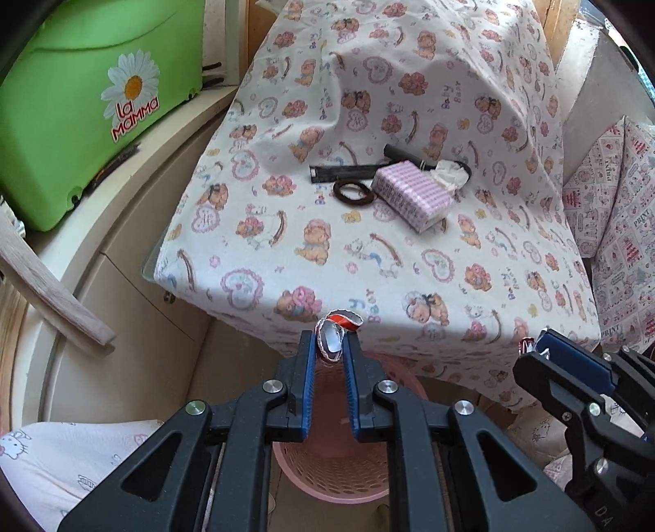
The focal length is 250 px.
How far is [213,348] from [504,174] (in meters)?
0.678

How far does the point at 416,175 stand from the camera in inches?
9.17

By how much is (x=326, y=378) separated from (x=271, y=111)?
446 mm

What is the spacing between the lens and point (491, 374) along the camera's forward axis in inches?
13.42

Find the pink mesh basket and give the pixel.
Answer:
[327,474]

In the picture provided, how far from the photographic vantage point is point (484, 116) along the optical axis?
0.723ft

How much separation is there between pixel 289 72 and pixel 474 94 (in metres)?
0.238

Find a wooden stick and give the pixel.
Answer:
[53,295]

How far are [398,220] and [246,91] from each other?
281mm

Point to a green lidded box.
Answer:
[94,102]

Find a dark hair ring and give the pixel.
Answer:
(351, 192)

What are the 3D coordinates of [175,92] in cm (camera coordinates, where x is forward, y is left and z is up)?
(27.8, 24.7, 29.8)

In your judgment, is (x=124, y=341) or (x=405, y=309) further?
(x=124, y=341)

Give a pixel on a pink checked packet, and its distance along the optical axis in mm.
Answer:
(414, 196), 215 mm

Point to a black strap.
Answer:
(339, 172)

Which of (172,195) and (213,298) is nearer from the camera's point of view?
(213,298)

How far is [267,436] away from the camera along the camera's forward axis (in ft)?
0.214

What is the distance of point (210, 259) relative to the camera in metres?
0.186

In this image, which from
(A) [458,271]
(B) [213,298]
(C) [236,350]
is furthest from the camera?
(C) [236,350]

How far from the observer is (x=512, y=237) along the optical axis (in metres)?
0.250

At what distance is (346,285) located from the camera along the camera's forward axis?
0.189 metres

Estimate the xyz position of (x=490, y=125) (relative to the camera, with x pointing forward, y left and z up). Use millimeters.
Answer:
(227, -209, 188)

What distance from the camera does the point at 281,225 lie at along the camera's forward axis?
0.702 feet
